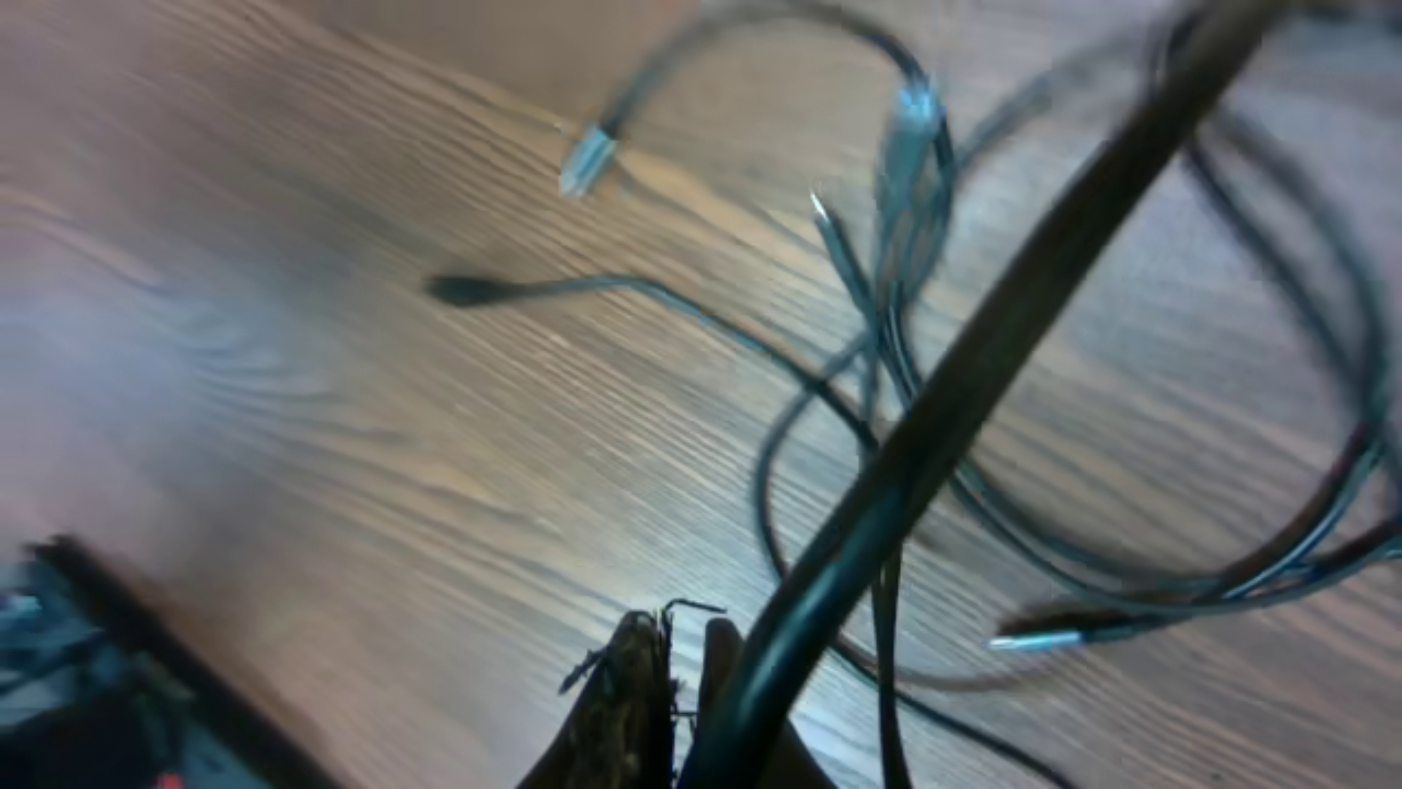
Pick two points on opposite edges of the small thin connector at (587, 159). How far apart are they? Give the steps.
Physical span: about 3.0 cm
Edge pixels: (562, 194), (607, 135)
Span in pixels = sqrt((607 - 562)^2 + (194 - 135)^2) = 74 px
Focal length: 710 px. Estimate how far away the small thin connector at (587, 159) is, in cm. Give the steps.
Distance from the camera = focal length * physical span / span in pixels = 710 * 3.0 / 74 = 28.8 cm
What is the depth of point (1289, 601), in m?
0.213
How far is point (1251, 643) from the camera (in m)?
0.218
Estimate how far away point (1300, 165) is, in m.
0.201
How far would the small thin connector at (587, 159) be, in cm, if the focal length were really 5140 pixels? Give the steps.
Distance from the camera = focal length * physical span / span in pixels = 5140 * 3.0 / 74 = 208.4 cm
